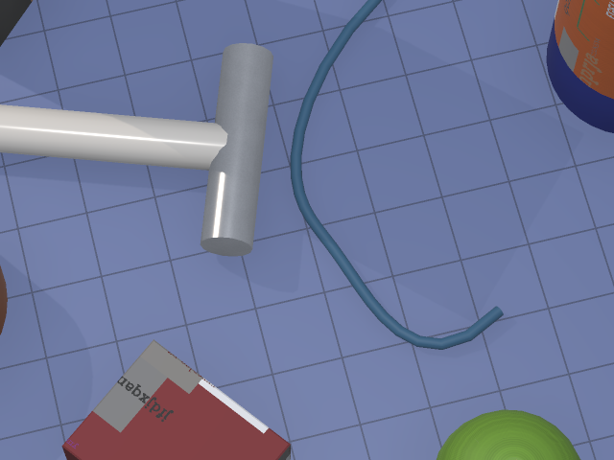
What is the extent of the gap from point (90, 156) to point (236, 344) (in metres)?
0.125

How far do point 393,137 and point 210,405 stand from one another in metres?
0.185

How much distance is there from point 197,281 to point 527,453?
0.675 ft

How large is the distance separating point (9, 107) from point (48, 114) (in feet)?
0.070

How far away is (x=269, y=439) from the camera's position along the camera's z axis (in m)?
1.066

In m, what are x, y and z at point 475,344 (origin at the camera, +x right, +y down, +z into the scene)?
(0.086, 0.058, 1.114)

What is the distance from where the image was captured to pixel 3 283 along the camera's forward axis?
3.639 feet

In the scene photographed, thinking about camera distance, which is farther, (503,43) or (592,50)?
(503,43)

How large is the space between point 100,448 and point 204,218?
134 millimetres

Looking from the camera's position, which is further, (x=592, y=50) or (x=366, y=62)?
(x=366, y=62)

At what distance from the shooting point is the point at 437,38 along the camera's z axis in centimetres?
117.7

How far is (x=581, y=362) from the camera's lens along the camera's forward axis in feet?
3.643

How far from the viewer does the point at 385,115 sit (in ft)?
3.808

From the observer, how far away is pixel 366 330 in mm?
1116

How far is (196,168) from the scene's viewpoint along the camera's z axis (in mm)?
1136

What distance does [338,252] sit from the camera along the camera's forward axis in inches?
44.31

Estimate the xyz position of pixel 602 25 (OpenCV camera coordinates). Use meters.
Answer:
(0.143, -0.100, 1.062)

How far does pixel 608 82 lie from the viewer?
3.632ft

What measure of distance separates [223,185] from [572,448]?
22.5cm

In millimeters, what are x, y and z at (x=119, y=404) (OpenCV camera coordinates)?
(-92, 86, 1072)
